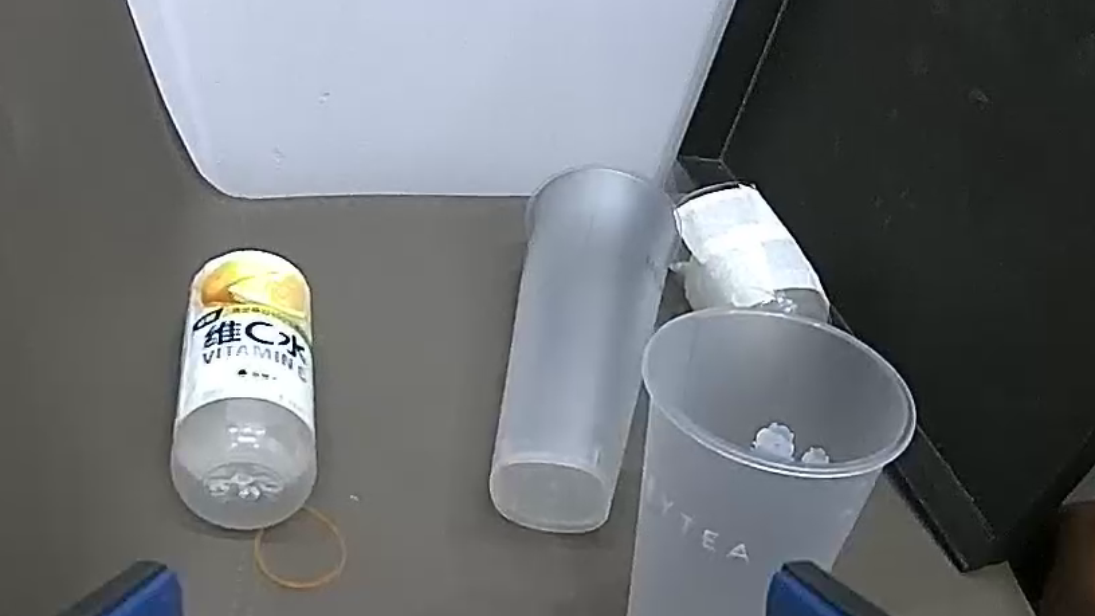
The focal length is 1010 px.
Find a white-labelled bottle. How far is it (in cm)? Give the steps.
Position in the image: (246, 401)
Edges: (179, 389), (313, 389)
Size in pixels = 313 - 179 = 134 px
Actual size ~ 5.8 cm
Distance from the camera = focal length * actual size / size in pixels = 1010 * 5.8 / 134 = 43.7 cm
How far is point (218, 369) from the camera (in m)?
0.416
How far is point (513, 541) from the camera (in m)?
0.440
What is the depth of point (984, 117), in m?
0.461
